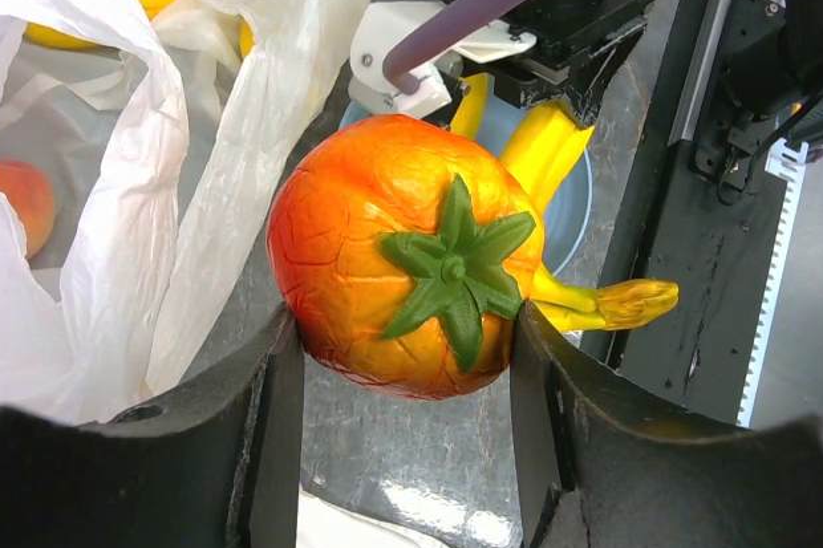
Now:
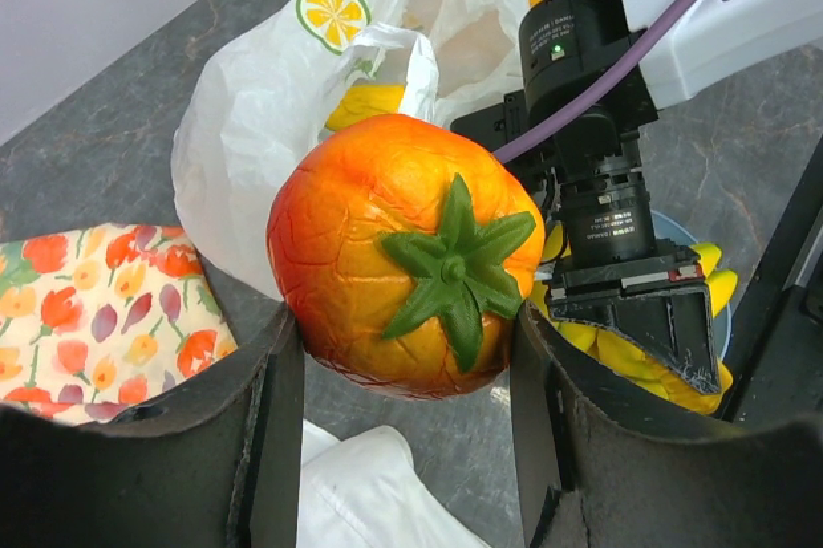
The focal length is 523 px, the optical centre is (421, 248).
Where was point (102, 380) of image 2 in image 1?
out of view
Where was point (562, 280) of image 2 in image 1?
hidden
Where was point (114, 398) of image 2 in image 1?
out of view
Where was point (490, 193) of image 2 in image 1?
moved
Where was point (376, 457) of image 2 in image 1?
hidden
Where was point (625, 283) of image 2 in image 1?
hidden
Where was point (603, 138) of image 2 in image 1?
moved
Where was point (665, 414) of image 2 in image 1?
on the gripper
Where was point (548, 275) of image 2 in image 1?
hidden
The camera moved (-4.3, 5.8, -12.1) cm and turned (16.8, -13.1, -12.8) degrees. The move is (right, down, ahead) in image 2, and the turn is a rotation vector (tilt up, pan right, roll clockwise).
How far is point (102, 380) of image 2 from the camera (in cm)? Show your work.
In image 1: out of view, so can't triangulate
Depth by eye ≈ 42.8 cm
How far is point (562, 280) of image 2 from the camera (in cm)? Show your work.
In image 1: hidden, so can't triangulate
Depth by eye ≈ 34.2 cm
